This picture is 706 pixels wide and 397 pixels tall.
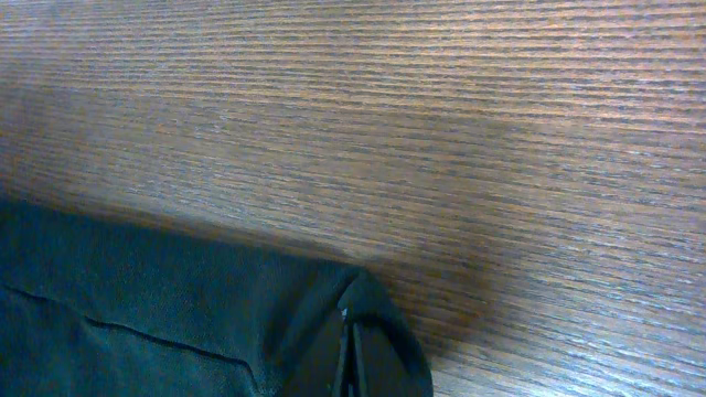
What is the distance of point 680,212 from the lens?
0.287 ft

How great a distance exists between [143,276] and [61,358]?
0.195 ft

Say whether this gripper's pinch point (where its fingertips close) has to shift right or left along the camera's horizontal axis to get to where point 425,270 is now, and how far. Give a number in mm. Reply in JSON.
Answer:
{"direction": "right", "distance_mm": 22}

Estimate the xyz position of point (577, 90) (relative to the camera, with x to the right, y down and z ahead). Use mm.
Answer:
(62, -29, 96)

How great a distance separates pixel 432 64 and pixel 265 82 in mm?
58

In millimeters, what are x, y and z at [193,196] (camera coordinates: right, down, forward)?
(-58, 0, 133)

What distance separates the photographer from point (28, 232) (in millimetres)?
157

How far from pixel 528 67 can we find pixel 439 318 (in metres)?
0.08

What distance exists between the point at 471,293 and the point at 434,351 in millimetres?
20

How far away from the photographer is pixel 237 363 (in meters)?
0.12

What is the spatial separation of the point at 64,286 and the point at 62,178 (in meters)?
0.05

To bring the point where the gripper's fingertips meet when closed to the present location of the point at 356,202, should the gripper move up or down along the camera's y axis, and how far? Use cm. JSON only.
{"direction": "up", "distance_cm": 3.3}

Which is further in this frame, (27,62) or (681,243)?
(27,62)

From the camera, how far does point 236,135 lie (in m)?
0.13

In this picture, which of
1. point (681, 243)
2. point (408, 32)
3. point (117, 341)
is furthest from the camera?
point (117, 341)

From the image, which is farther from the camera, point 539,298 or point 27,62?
point 27,62

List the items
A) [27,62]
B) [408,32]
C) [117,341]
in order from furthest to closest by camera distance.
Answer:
1. [27,62]
2. [117,341]
3. [408,32]

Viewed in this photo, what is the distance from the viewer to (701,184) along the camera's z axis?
0.284 feet

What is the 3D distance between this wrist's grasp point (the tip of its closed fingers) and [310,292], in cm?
2.4

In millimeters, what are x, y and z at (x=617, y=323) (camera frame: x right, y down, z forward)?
(68, 32, 90)

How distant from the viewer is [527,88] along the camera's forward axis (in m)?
0.10

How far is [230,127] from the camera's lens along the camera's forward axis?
130 millimetres

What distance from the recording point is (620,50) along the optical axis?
9.4 centimetres

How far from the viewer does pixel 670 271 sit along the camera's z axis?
8.7 centimetres

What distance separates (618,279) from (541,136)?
4.2 centimetres

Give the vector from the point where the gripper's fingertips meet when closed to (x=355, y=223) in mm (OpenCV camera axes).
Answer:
(2, -27, 18)

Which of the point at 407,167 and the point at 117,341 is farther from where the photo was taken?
the point at 117,341
